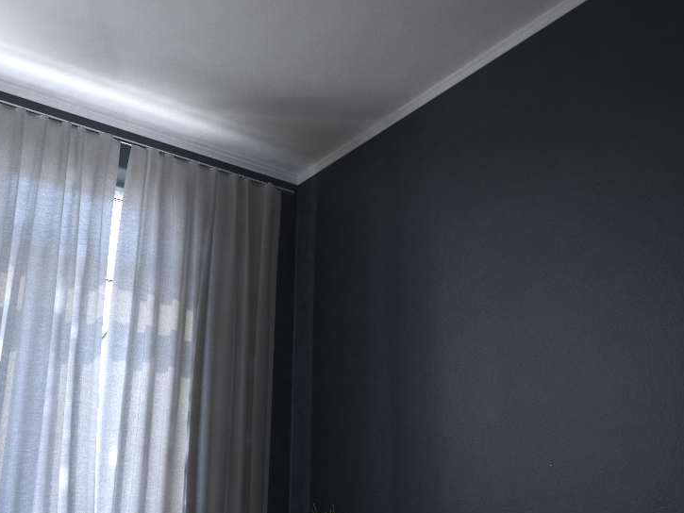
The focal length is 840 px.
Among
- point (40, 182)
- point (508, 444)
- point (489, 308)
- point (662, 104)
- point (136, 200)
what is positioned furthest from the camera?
point (136, 200)

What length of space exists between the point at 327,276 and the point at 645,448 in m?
2.20

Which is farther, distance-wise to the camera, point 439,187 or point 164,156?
point 164,156

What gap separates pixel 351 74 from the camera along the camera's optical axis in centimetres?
415

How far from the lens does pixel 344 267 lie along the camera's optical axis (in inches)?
180

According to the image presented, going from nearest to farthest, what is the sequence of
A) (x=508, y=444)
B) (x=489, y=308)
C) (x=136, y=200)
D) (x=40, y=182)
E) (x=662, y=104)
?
(x=662, y=104)
(x=508, y=444)
(x=489, y=308)
(x=40, y=182)
(x=136, y=200)

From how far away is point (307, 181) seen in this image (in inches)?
201

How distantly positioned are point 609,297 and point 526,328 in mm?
401

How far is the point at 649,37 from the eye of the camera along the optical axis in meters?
3.25

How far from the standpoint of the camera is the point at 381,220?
439cm

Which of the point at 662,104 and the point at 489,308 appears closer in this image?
the point at 662,104

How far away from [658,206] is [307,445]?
2.28 metres

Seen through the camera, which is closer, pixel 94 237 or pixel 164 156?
pixel 94 237

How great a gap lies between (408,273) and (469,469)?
1035mm

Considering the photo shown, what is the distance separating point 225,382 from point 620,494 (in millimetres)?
2044

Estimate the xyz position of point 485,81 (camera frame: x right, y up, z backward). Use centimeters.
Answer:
(67, 81, -396)

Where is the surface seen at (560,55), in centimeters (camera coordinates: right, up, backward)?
(92, 85, -361)

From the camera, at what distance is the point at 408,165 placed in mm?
4306

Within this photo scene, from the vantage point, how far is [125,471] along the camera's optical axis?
377cm

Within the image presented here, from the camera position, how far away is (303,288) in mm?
4862

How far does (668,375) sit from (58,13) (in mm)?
2911

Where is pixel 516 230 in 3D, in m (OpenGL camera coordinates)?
(0.74, 0.11, -3.58)

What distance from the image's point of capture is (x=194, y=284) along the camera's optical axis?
4.33 metres
